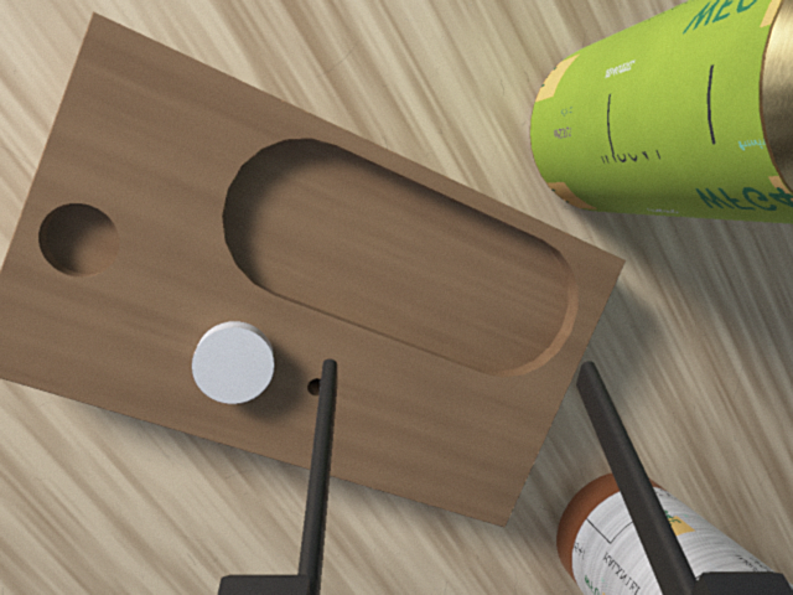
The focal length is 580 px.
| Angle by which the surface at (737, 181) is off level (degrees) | 90 |
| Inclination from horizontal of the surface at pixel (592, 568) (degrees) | 90 |
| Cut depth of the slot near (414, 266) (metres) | 0.007 |
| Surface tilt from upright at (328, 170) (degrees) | 90 |
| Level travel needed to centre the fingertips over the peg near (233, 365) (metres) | 0.060 |
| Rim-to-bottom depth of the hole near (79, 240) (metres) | 0.007 |
